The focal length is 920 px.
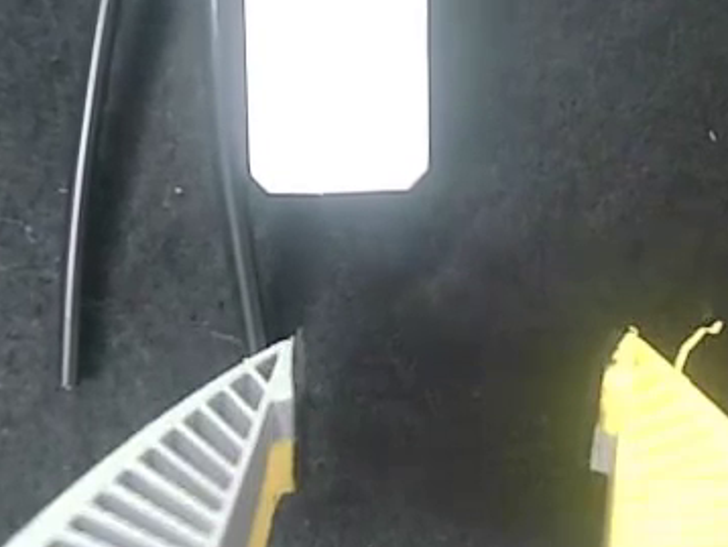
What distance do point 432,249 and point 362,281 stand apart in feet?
0.038

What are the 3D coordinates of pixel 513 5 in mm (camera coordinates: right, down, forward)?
(22, -39, 133)

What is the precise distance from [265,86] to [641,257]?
64 mm

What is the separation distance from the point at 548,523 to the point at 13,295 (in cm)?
8.8

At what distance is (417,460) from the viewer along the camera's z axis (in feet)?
0.468

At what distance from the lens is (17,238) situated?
0.460 feet

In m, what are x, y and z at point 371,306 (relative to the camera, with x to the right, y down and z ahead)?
(0.001, 0.005, 0.140)

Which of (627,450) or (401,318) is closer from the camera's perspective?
(627,450)

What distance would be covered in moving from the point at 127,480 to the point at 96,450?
50 mm

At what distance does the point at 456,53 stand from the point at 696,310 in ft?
0.173

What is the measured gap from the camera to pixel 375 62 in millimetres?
106

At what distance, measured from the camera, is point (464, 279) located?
139 millimetres

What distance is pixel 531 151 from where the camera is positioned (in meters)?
0.136

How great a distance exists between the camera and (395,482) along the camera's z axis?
5.64 inches

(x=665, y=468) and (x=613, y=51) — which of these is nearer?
(x=665, y=468)

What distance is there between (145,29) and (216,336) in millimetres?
46

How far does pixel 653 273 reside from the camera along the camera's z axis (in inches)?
5.41

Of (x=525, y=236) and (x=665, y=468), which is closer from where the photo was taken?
(x=665, y=468)

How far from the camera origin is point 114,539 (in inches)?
3.49

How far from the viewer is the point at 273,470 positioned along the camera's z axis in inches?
4.31

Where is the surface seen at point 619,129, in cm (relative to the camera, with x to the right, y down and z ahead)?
(3.8, -2.1, 13.5)
